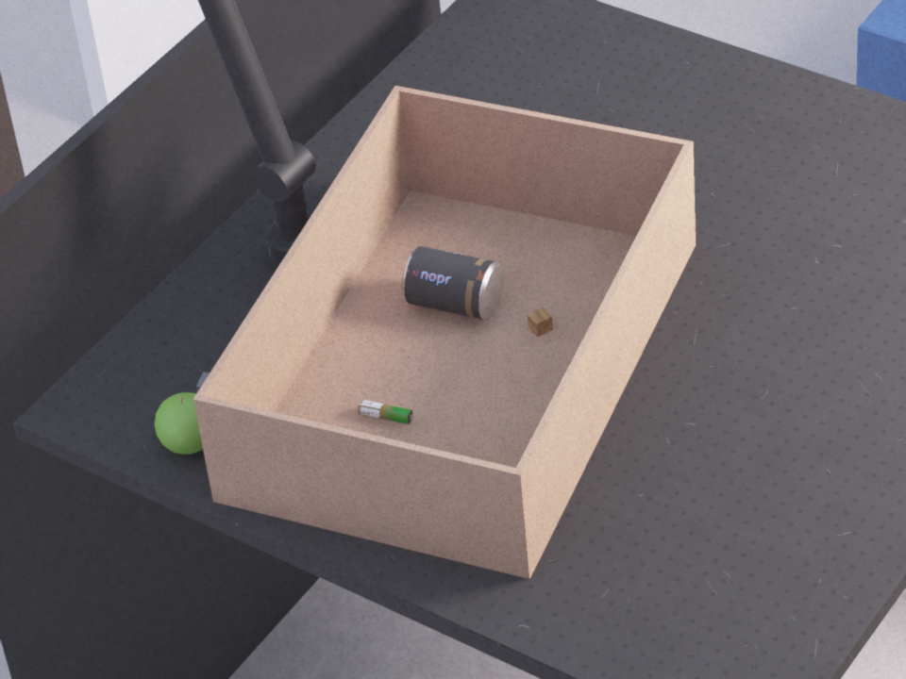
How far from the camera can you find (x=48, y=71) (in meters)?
5.549

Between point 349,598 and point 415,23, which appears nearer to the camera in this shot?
point 415,23

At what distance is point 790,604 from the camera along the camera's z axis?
315.4 centimetres

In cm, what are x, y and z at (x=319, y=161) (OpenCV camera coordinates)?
(-17.9, -23.8, 378.8)

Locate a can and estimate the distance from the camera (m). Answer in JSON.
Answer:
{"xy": [452, 282], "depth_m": 3.491}

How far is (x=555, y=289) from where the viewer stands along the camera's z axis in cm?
356.2

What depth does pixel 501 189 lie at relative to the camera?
3659mm

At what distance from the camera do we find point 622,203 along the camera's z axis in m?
3.594

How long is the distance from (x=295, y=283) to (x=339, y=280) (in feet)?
0.461

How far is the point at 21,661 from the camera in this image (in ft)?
12.676

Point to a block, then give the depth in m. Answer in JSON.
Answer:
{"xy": [540, 322], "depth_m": 3.486}

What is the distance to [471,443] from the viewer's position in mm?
3373

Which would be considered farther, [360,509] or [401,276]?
[401,276]

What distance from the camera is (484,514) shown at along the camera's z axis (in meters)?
3.165

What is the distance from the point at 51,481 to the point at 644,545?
93.0 centimetres

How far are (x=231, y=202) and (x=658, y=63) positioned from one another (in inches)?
24.38

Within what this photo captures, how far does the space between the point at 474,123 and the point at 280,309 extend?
39.4cm

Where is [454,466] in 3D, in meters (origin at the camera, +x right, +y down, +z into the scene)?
(0.002, 0.140, 3.129)
